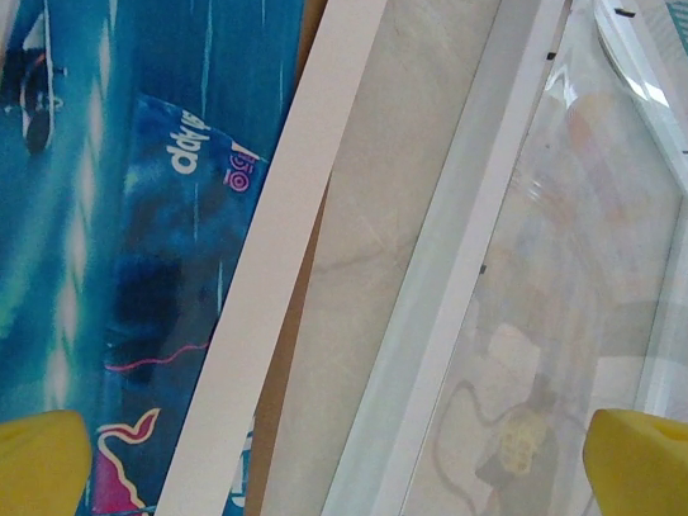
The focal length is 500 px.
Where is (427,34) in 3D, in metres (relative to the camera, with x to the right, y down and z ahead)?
(0.038, -0.102, 0.226)

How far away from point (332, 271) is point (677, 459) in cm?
14.2

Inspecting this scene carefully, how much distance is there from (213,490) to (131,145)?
0.385 feet

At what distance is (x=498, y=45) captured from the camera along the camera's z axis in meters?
0.257

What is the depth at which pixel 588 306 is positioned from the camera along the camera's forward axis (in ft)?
1.201

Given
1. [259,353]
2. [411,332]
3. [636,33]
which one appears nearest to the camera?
[259,353]

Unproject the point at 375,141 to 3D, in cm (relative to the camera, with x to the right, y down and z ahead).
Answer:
(1.3, -4.9, 21.0)

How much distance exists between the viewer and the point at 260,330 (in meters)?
0.178

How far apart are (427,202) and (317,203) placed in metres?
0.068

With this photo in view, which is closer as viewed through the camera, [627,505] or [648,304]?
[627,505]

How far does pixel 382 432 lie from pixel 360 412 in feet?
0.061

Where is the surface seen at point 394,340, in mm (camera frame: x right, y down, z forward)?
(23, 38, 229)

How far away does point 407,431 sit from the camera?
0.229 m

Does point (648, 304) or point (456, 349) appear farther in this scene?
point (648, 304)

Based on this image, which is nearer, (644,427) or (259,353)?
(644,427)

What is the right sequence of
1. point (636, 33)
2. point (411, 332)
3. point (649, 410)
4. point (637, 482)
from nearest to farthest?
1. point (637, 482)
2. point (411, 332)
3. point (636, 33)
4. point (649, 410)

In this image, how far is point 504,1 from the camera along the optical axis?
261 mm

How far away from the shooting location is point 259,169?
171 mm

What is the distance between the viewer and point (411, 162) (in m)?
0.226

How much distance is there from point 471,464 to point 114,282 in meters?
0.224

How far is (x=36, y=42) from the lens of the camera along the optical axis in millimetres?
125

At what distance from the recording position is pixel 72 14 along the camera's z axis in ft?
0.424

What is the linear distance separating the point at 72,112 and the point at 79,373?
7.3 cm
